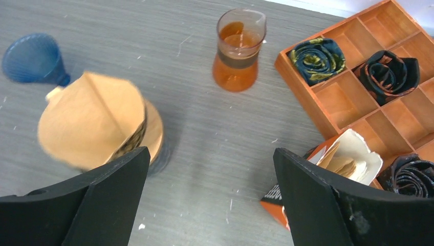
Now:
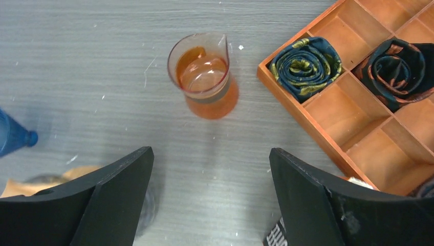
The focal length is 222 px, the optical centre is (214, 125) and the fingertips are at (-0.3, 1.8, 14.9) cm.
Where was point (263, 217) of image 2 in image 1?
[263, 180]
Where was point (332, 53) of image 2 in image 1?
[339, 53]
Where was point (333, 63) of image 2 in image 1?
[338, 61]
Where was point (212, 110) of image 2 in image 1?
[233, 84]
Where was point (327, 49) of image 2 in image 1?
[335, 49]
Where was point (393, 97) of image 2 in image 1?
[382, 91]
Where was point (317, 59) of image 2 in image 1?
[325, 57]
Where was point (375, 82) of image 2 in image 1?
[370, 79]
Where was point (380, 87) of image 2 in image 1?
[372, 83]
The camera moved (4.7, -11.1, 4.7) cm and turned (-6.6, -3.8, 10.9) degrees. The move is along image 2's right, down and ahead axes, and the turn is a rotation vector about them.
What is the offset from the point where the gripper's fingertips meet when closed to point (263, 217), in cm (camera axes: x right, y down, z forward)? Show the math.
Same point in image 1: (263, 180)
Lens distortion: small
Without the rotation = (263, 180) rotated by (6.6, 3.8, -10.9) degrees = (285, 143)
Disparity in y = 143 - 217 = -74 px
Pixels from centre = 143 - 125 = 18 px
Depth = (focal length * move down - pixels from centre * move ahead) / disparity = (222 * (-11.1) - 18 * 4.7) / (-74) = (-2464.2 - 84.6) / (-74) = -2548.8 / (-74) = 34.4 cm
Right of the camera = (x - centre x) * depth / focal length = (263 - 214) * 34.4 / 222 = 7.6 cm
Down from the camera = (y - centre y) * depth / focal length = (217 - 125) * 34.4 / 222 = 14.3 cm
From the fingertips = (right, down, depth) - fingertips = (7.6, 14.3, 34.4) - (-0.3, 1.8, 14.9) = (7.9, 12.5, 19.5) cm
Between the fingers? no
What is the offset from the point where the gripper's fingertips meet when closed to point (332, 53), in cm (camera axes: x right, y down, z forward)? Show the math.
Same point in image 1: (339, 53)
Lens distortion: small
Without the rotation = (339, 53) rotated by (6.6, 3.8, -10.9) degrees = (346, -6)
Disparity in y = -6 - 53 = -59 px
Pixels from centre = -6 - 125 = -131 px
Depth = (focal length * move down - pixels from centre * move ahead) / disparity = (222 * (-11.1) - (-131) * 4.7) / (-59) = (-2464.2 - (-615.7)) / (-59) = -1848.5 / (-59) = 31.3 cm
Right of the camera ~ 16.9 cm
Down from the camera ~ -10.3 cm
From the fingertips = (right, down, depth) - fingertips = (16.9, -10.3, 31.3) - (-0.3, 1.8, 14.9) = (17.2, -12.1, 16.4) cm
Between the fingers? no
